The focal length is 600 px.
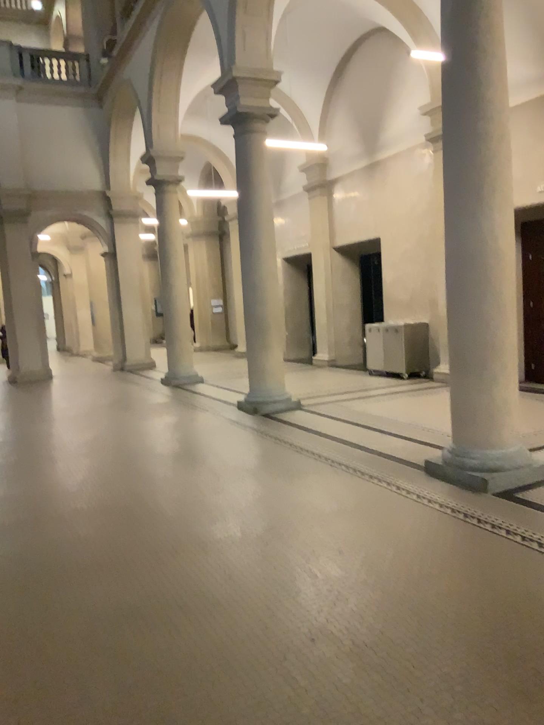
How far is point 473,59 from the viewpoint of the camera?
4598 mm

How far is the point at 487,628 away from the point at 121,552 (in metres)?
2.24

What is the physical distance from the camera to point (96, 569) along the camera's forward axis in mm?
3648

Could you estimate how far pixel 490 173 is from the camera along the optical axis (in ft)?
15.4

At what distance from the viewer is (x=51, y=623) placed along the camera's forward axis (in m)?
3.06

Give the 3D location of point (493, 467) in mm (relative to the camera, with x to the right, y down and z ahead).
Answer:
(1746, 886, 4734)

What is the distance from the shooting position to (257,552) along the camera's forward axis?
12.3 feet

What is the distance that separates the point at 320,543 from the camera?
12.6ft

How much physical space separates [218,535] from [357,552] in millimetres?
953

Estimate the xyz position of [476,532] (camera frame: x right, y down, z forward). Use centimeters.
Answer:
(132, 114, 387)

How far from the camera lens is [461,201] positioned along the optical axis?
186 inches

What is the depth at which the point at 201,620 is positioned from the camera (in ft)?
9.82

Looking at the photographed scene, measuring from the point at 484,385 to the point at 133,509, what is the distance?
9.63 ft

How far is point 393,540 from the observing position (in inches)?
150

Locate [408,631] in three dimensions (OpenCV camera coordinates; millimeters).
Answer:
(635, 1283, 2789)

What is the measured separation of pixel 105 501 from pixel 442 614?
288cm

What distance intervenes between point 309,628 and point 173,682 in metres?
0.69
